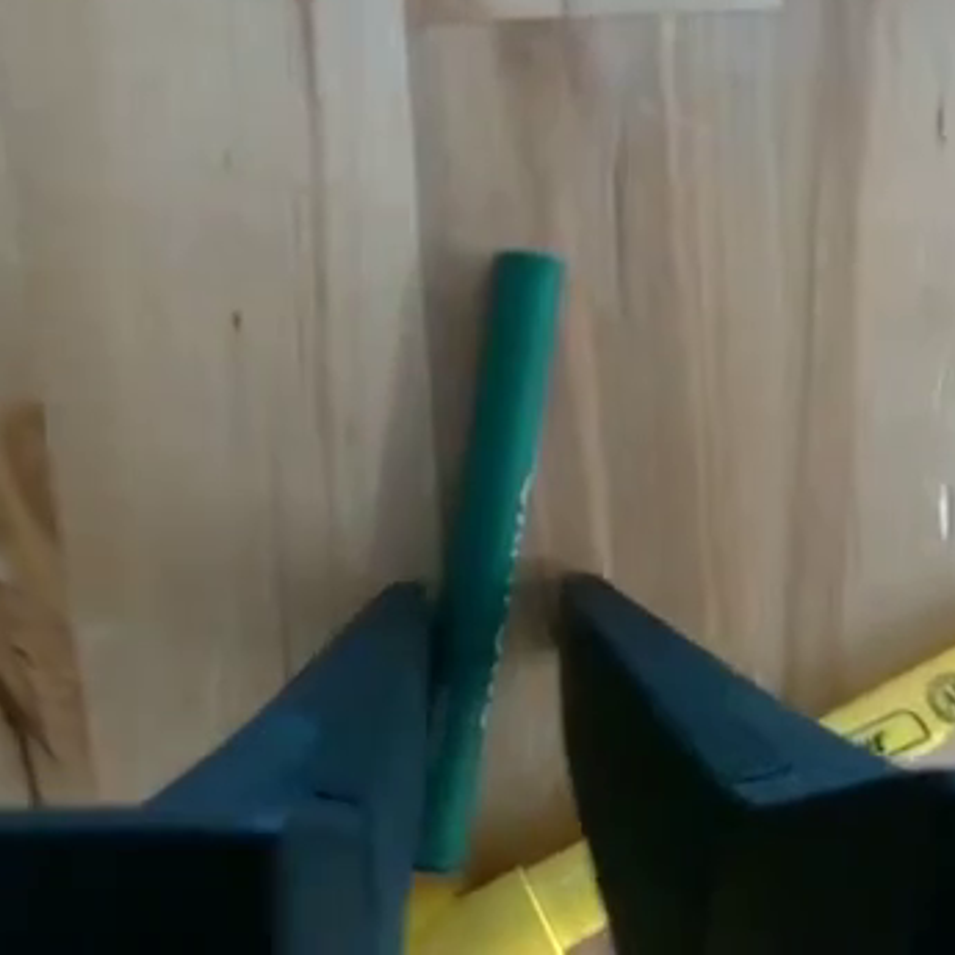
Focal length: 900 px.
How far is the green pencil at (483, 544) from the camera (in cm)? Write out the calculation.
Real size ≈ 7.0 cm
Edges: (430, 871), (532, 253)
Size in pixels = √((532 - 430)² + (871 - 253)²) = 626 px
Depth = focal length × real size / size in pixels = 900 × 7.0 / 626 = 10.1 cm
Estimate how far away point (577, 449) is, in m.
0.10
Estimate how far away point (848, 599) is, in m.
0.11
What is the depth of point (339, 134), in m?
0.09
